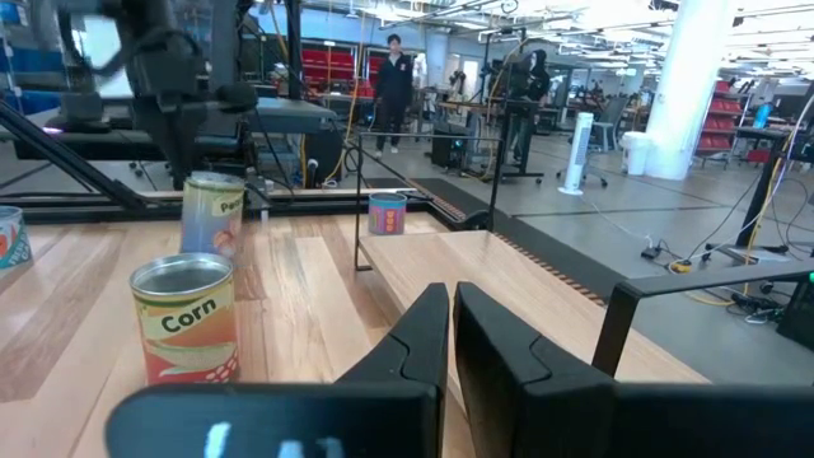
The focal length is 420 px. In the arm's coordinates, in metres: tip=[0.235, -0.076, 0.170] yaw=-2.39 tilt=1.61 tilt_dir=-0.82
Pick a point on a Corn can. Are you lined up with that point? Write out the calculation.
Corn can: at (182, 285)
Spot straight below the gripper: below the picture
Gap right in the picture ≈ -0.174 m
Gap up in the picture ≈ 0.182 m
Picture right, in the arm's axes = (cos(yaw), sin(yaw)) = (cos(-2.39), sin(-2.39)) = (-0.731, -0.683)
Picture up, in the arm's axes = (-sin(yaw), cos(yaw)) = (0.683, -0.731)
Move = gap right × picture right + gap up × picture up = -0.174 × (-0.731, -0.683) + 0.182 × (0.683, -0.731) = (0.252, -0.014) m
Target = tip + move = (0.235, -0.076) + (0.252, -0.014) = (0.487, -0.090) m
Length of the move = √(0.252² + (-0.014)²) = 0.252 m
Lined up (within 0.02 m)? 0.252 ≥ 0.02, so no
